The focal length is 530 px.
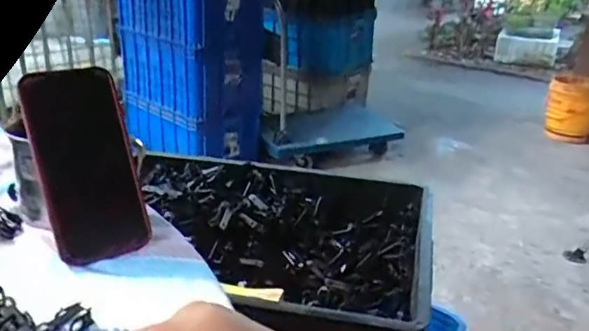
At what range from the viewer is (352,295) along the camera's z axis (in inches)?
32.60

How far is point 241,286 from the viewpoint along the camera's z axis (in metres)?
0.813

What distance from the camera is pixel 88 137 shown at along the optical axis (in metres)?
0.448

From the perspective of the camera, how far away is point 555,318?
5.585 ft

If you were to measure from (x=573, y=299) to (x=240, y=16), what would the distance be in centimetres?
165.7

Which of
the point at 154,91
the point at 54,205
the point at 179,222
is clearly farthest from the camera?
the point at 154,91

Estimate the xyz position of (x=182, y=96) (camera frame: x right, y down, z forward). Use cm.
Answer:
(-51.0, -31.8, 240.8)

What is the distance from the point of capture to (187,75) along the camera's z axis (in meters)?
2.361

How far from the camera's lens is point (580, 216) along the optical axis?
2.370 m

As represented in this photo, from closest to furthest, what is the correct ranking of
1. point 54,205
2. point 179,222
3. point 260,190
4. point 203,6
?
point 54,205 < point 179,222 < point 260,190 < point 203,6

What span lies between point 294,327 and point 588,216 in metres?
2.137

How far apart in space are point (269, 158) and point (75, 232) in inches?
88.90

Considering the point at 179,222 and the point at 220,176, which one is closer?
the point at 179,222

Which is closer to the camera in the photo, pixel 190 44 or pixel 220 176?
pixel 220 176

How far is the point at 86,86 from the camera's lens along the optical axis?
0.448m

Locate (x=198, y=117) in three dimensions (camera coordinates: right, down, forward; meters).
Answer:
(-0.431, -0.215, 2.358)

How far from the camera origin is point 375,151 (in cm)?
277.0

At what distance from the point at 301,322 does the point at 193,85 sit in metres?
1.846

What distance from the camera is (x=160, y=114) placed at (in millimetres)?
2543

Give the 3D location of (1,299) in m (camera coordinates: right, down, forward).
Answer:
(-0.207, 0.095, 0.373)

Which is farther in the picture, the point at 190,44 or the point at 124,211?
the point at 190,44

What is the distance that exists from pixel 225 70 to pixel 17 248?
1953 millimetres

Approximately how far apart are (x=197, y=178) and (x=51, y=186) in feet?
1.931
